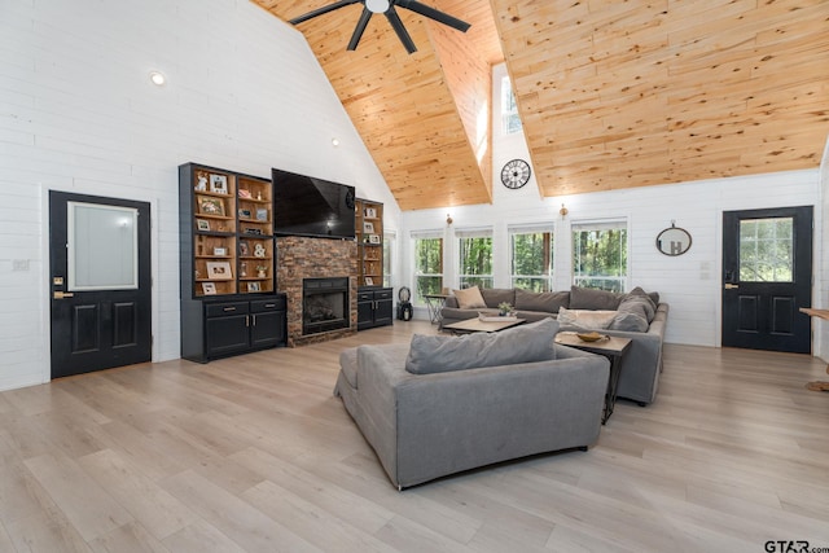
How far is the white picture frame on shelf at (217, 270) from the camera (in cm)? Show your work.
Edge pixels: (206, 270), (231, 270)
True span ~ 36.1 cm
Span in pixels = 231 - 206 = 25 px
Focal length ~ 390 px
Distance from the camera = focal length * true span / span in pixels = 390 * 36.1 / 25 = 563.2 cm
